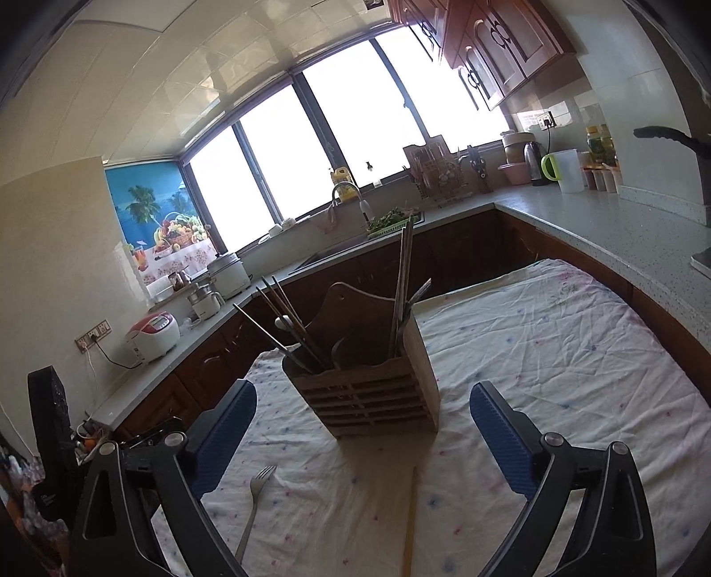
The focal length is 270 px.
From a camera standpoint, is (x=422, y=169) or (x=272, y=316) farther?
(x=272, y=316)

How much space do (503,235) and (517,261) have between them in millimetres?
158

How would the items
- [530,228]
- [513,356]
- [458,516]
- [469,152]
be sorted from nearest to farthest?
[458,516] → [513,356] → [530,228] → [469,152]

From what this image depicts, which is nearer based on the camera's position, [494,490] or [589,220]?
[494,490]

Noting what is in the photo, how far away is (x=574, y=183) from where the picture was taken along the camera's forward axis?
698 mm

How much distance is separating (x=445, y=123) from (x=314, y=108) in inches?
38.12

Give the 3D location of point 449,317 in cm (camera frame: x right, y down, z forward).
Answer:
(16.5, 2.3, 49.4)

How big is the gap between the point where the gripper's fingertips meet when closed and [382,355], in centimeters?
18.6

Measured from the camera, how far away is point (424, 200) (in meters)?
1.540

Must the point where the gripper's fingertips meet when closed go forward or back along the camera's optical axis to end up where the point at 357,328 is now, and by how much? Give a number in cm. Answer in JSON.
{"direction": "forward", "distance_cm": 18.7}

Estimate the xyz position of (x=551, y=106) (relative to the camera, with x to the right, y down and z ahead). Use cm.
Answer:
(97.2, -101.6, 85.6)

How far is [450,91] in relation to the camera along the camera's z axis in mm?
1419

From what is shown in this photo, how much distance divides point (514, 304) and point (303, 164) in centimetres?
195.4

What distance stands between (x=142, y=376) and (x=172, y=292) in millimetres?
809

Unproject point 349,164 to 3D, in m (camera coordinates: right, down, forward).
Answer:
(-0.089, -1.028, 1.812)

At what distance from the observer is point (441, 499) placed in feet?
0.668

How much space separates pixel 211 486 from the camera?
6.5cm

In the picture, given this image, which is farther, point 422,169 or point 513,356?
point 422,169

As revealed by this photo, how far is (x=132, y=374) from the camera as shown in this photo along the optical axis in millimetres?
1084

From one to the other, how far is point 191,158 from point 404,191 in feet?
6.594

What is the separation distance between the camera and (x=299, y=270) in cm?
146.7

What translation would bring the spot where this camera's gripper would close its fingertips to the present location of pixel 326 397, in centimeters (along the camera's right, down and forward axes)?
(-4.1, 6.9, 16.9)

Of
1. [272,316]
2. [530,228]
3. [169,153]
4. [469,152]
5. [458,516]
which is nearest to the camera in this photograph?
[458,516]

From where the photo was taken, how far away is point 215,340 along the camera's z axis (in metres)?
1.226

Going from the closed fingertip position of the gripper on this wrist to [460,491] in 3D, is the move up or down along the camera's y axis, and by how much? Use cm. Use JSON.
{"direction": "down", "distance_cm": 14.0}

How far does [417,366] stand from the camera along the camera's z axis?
0.267 m

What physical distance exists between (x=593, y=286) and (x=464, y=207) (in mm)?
976
